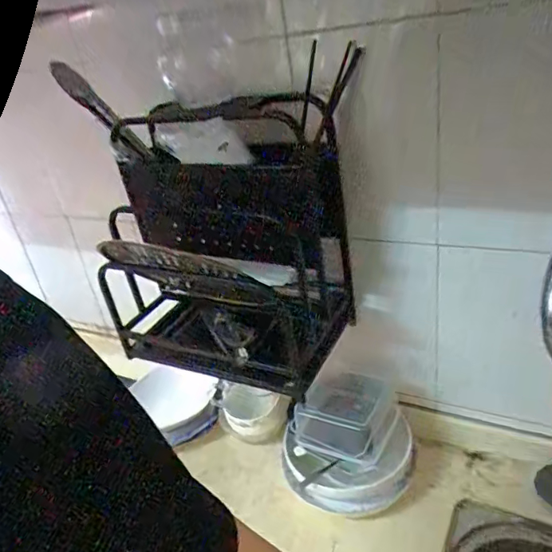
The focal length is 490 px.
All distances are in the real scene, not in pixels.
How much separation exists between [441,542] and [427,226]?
0.48 m

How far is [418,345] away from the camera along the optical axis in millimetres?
838

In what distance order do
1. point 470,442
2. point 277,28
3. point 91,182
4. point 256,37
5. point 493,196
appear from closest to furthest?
point 493,196
point 277,28
point 256,37
point 470,442
point 91,182

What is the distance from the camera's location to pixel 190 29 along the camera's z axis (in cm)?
68.2

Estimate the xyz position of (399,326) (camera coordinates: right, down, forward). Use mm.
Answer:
(209, 86, 836)

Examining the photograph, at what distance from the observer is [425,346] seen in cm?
83.3

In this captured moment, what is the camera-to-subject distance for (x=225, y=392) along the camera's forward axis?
893mm

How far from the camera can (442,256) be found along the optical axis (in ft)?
2.38

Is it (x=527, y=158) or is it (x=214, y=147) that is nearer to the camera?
(x=527, y=158)

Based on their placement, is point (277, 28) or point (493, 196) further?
point (277, 28)

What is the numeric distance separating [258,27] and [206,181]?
0.797 feet

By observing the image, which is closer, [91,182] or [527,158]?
[527,158]

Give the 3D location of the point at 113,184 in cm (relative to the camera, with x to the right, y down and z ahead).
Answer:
(-31.9, -18.0, 96.9)

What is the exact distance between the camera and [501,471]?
78.3 centimetres

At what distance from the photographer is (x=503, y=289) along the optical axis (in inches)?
28.55

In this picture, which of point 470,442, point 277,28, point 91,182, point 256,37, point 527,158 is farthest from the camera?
point 91,182

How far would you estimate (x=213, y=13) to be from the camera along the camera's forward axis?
0.66 m

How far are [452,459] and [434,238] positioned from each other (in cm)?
38.5

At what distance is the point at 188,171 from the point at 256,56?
217 millimetres

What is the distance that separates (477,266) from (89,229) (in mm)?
776

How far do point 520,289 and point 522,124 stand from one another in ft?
1.33

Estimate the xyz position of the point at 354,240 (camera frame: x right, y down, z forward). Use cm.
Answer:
(12.7, -5.7, 79.4)

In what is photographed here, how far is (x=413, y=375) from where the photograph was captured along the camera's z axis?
86.3 centimetres
